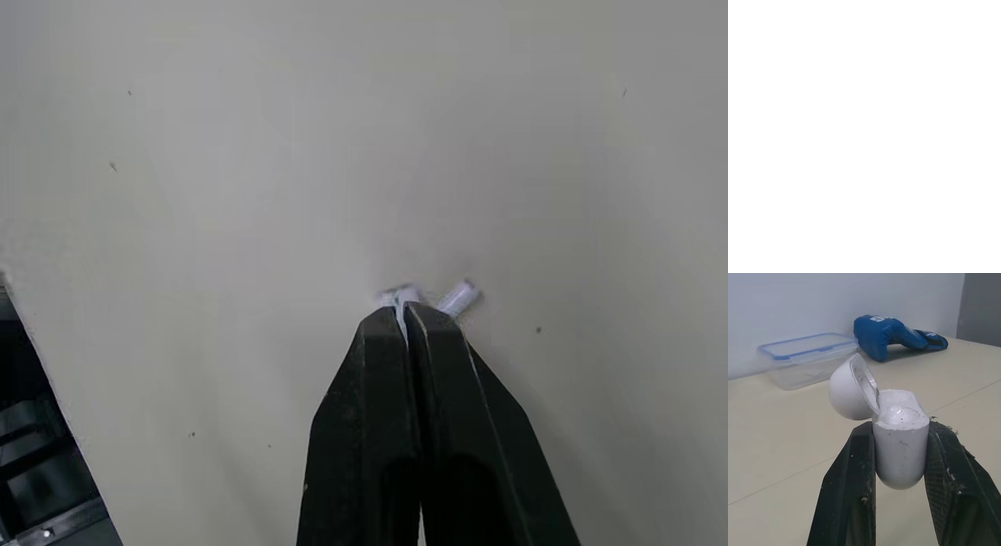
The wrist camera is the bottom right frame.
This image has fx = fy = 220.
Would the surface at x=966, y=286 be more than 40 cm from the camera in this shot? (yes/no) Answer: Yes
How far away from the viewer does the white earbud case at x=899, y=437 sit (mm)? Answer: 73 mm
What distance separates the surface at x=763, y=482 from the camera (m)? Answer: 0.253 m
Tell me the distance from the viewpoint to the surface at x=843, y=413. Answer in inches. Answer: 3.2 in
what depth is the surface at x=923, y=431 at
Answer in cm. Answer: 7.5 cm
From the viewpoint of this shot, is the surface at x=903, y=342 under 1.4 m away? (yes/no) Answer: Yes
